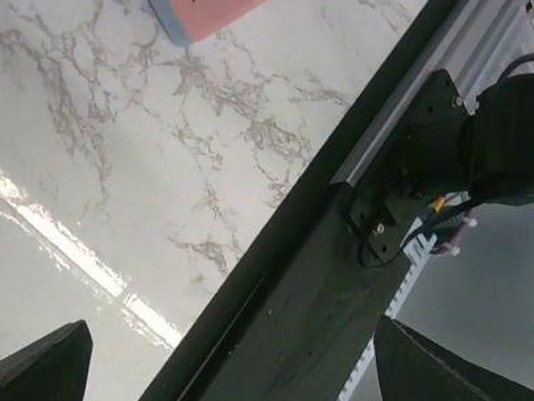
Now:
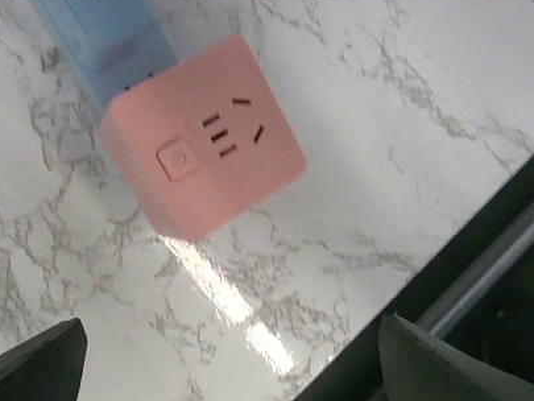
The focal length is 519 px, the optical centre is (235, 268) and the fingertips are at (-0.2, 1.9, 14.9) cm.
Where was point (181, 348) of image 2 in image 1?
[197, 156]
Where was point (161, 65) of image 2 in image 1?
out of view
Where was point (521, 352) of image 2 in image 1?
[430, 156]
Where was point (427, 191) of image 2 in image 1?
[350, 44]
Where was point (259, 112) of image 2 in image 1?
out of view
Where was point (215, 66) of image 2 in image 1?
out of view
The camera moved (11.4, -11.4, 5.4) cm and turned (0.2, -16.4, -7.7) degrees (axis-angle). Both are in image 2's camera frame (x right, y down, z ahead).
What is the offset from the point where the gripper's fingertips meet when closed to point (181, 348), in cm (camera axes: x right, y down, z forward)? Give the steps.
Same point in image 1: (197, 156)
Lens distortion: small
Corrected for the turn = (197, 156) rotated by (-0.2, 16.4, 7.7) degrees = (363, 161)
Shift in y = 161 − 348 = -187 px
Pixels from centre = 161 − 268 = -107 px
Depth = (focal length × move down − pixels from centre × move ahead) ÷ shift = (519 × (-11.4) − (-107) × 5.4) ÷ (-187) = (-5916.6 − (-577.8)) ÷ (-187) = -5338.8 ÷ (-187) = 28.5 cm
Right of the camera = (x − centre x) × depth ÷ focal length = (181 − 235) × 28.5 ÷ 519 = -3.0 cm
Down from the camera = (y − centre y) × depth ÷ focal length = (348 − 268) × 28.5 ÷ 519 = 4.4 cm
Offset = (right, down, depth) − fingertips = (-3.0, 4.4, 28.5) − (-0.2, 1.9, 14.9) = (-2.8, 2.5, 13.6) cm
Between the fingers? no
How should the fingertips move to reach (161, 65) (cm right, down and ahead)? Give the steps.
Same point in image 1: out of view, so can't triangulate
Estimated depth ≈ 24.0 cm
Right of the camera = (x − centre x) × depth ÷ focal length = (161 − 235) × 24.0 ÷ 519 = -3.4 cm
Down from the camera = (y − centre y) × depth ÷ focal length = (65 − 268) × 24.0 ÷ 519 = -9.4 cm
Offset = (right, down, depth) − fingertips = (-3.4, -9.4, 24.0) − (-0.2, 1.9, 14.9) = (-3.2, -11.3, 9.1) cm
Between the fingers? no
